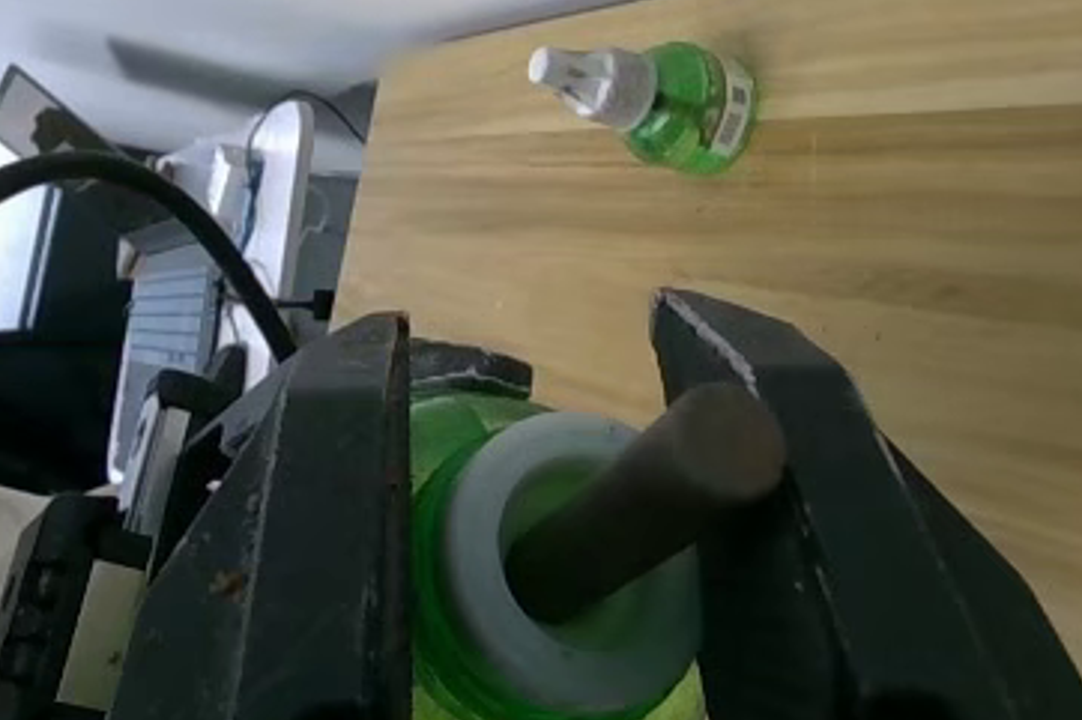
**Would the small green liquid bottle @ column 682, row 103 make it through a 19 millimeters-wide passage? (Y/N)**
N

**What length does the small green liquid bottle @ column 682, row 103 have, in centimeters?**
8.0 centimeters

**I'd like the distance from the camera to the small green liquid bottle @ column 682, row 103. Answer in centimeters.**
40.2 centimeters

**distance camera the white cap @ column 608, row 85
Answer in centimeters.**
39.2 centimeters

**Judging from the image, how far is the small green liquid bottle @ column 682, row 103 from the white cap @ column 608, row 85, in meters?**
0.029 meters

